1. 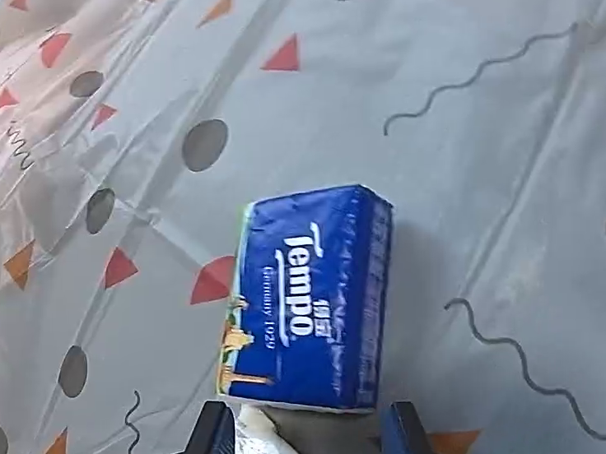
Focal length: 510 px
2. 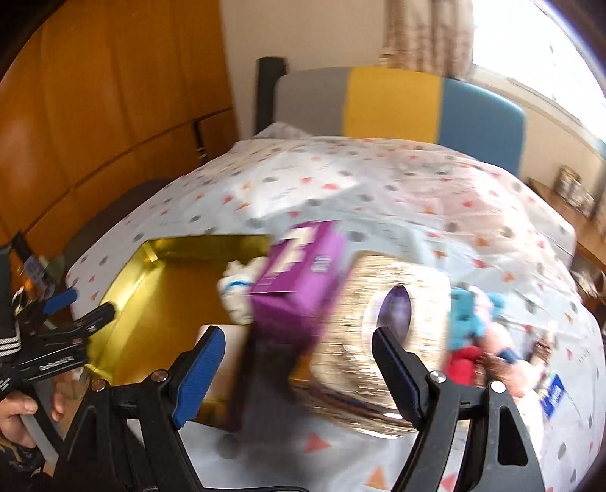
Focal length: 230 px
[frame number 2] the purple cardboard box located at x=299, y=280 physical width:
0.071 m
